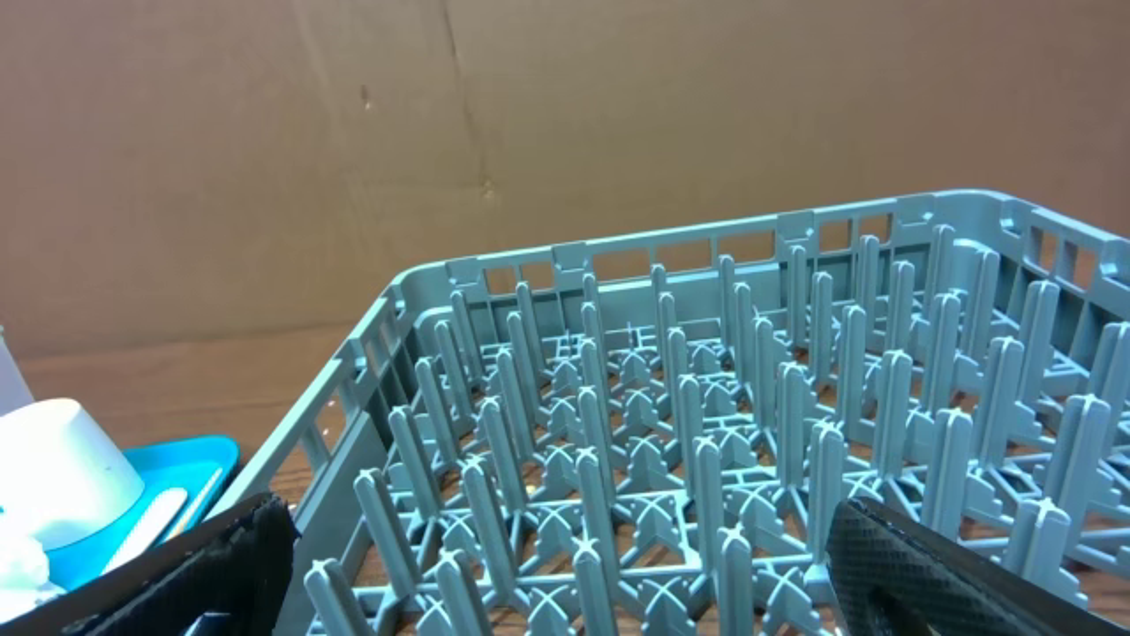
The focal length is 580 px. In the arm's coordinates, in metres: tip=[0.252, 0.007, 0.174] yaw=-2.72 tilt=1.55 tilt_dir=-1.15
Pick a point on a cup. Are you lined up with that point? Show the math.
Cup: at (73, 484)
Where the gripper would land, going straight down: below the picture
Gap right in the picture ≈ -0.357 m
Gap up in the picture ≈ 0.223 m
Picture right, in the arm's axes = (cos(yaw), sin(yaw)) = (cos(-2.72), sin(-2.72)) = (-0.912, -0.409)
Picture up, in the arm's axes = (-sin(yaw), cos(yaw)) = (0.409, -0.912)
Move = gap right * picture right + gap up * picture up = -0.357 * (-0.912, -0.409) + 0.223 * (0.409, -0.912) = (0.417, -0.057) m
New position = tip + move = (0.252, 0.007) + (0.417, -0.057) = (0.669, -0.050) m
Distance to move = sqrt(0.417^2 + (-0.057)^2) = 0.421 m
Lined up (within 0.02 m)? 0.421 >= 0.02, so no
